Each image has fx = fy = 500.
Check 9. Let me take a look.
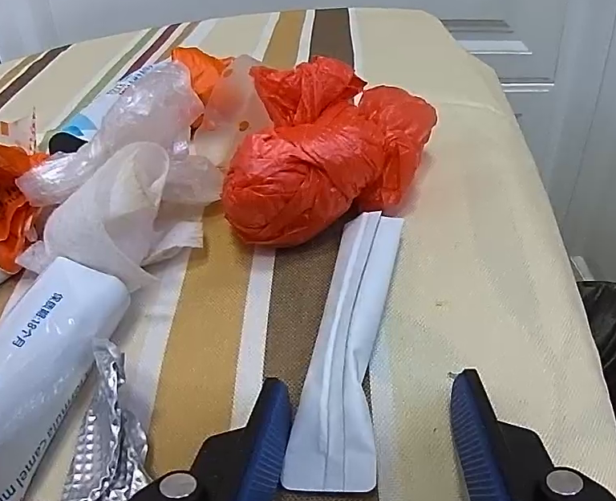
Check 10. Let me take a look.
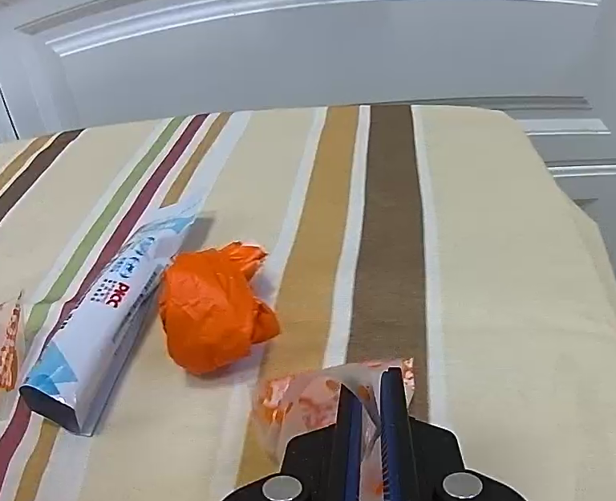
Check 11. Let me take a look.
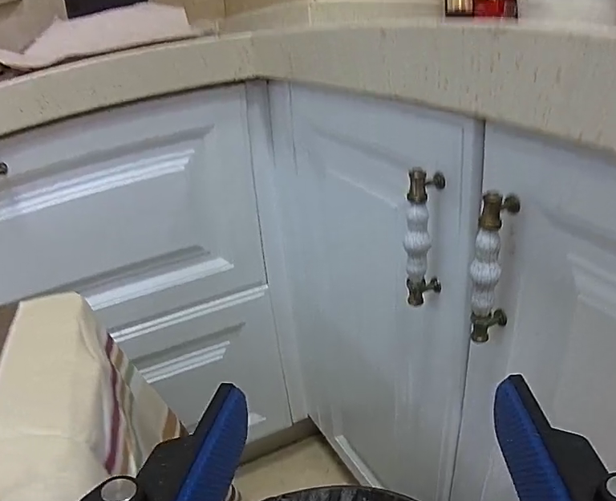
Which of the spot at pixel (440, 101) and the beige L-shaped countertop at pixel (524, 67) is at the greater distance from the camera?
spot at pixel (440, 101)
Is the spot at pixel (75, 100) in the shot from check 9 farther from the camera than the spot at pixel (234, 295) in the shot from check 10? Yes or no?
yes
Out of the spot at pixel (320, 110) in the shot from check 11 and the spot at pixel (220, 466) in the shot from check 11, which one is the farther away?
spot at pixel (320, 110) in the shot from check 11
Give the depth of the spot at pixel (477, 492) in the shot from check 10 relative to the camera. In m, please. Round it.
0.07
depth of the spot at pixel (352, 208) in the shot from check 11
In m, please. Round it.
0.53
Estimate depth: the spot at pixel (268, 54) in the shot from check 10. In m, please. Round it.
0.47
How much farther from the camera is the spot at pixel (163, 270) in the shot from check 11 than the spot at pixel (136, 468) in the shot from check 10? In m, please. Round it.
0.54
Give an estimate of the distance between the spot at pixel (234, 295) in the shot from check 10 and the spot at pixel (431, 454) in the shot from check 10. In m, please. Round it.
0.09
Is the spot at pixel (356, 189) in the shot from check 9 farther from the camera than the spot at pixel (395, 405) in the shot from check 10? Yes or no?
yes
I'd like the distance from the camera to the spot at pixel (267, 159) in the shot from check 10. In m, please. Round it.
0.31
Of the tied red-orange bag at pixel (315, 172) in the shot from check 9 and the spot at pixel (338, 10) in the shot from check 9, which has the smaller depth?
tied red-orange bag at pixel (315, 172) in the shot from check 9
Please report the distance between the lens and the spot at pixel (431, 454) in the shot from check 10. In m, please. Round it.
0.09
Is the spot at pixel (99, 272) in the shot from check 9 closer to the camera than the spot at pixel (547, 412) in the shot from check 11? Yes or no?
yes
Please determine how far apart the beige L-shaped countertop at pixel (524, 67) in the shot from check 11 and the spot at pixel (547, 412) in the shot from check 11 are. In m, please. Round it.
0.25
